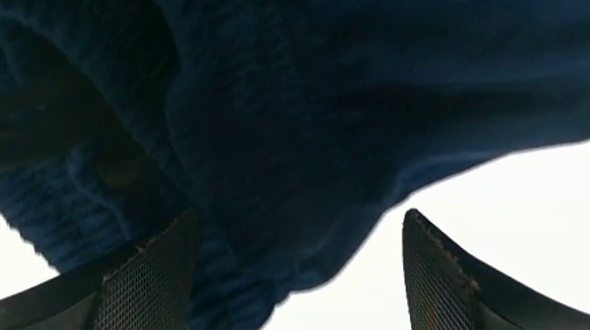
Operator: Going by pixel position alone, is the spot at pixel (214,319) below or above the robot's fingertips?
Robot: below
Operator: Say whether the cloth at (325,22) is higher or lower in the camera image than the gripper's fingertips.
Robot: higher
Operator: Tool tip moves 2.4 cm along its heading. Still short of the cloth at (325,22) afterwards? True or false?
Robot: true
